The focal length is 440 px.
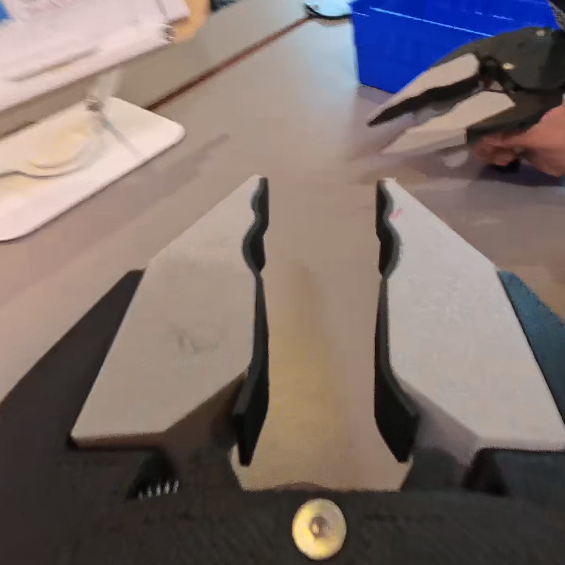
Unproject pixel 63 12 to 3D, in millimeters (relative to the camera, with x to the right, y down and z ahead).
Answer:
(-172, -215, 340)

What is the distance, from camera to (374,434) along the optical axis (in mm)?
277

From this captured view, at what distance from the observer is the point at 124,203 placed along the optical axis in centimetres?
43.5

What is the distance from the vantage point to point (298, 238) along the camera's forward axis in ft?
1.261

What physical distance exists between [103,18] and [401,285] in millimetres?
391

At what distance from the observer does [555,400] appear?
67 mm

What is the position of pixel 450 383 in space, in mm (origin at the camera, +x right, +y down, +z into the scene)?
(27, 16, 71)

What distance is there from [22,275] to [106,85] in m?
0.225

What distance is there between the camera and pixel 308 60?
0.607 metres

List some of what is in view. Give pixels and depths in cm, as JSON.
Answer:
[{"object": "blue bin", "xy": [424, 31], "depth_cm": 43.4}, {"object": "grey table", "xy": [89, 231], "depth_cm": 41.4}]

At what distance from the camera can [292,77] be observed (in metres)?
0.577

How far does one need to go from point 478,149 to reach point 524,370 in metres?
0.367

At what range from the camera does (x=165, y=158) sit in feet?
1.567

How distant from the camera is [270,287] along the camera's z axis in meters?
0.354

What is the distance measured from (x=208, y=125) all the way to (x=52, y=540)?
1.671 feet
